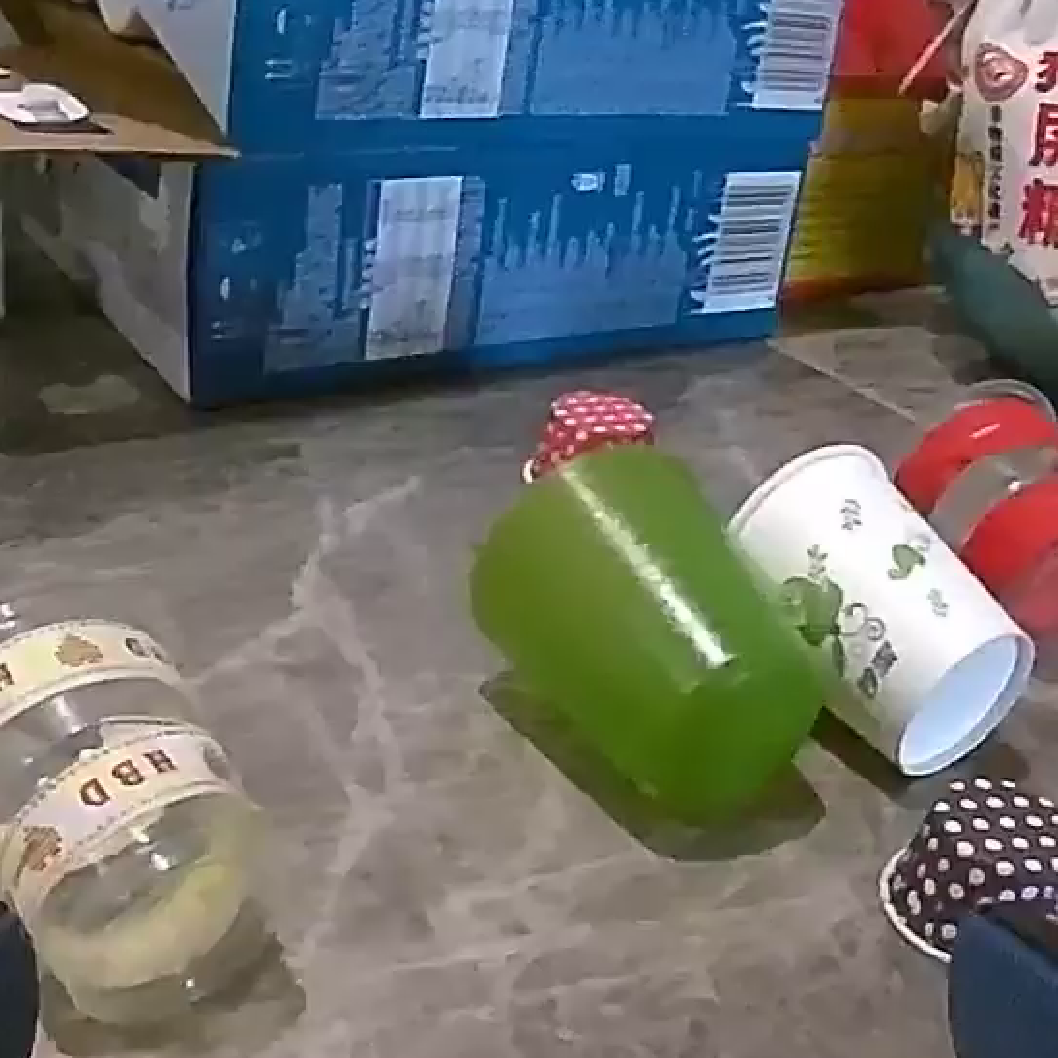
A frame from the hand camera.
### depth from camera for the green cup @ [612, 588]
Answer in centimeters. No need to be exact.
Around 37 cm.

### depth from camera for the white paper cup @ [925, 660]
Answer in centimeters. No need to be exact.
Around 37 cm.

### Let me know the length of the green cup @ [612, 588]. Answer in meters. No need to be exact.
0.10 m end to end.

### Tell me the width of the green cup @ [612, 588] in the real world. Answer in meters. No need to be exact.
Close to 0.06 m.

